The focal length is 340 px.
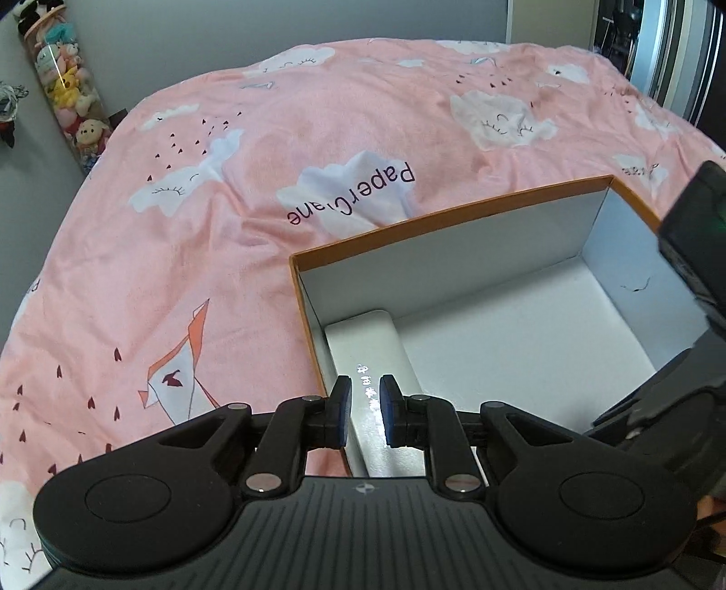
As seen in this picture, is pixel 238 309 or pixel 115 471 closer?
pixel 115 471

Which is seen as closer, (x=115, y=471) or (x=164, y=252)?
(x=115, y=471)

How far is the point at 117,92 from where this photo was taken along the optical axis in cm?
121.6

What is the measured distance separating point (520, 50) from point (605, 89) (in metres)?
0.32

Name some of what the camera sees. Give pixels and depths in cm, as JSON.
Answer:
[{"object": "pink bedspread", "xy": [227, 182], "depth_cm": 37.5}, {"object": "orange-rimmed cardboard box", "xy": [453, 213], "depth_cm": 22.0}]

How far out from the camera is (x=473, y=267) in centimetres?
27.8

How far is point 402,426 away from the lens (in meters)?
0.10

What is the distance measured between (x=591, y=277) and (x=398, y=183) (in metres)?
0.24

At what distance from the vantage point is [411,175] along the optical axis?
35.0 cm

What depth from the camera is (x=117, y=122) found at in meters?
1.35

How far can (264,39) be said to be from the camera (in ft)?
4.26

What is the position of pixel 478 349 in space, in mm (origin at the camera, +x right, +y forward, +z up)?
(100, 281, -40)

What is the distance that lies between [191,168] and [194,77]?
57.7 centimetres

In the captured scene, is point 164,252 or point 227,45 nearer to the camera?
point 164,252

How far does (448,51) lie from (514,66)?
19.7 cm

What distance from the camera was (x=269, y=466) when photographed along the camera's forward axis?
65mm

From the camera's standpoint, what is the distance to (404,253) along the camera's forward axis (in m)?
0.24

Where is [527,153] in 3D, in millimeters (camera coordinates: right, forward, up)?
(226, 395, 208)
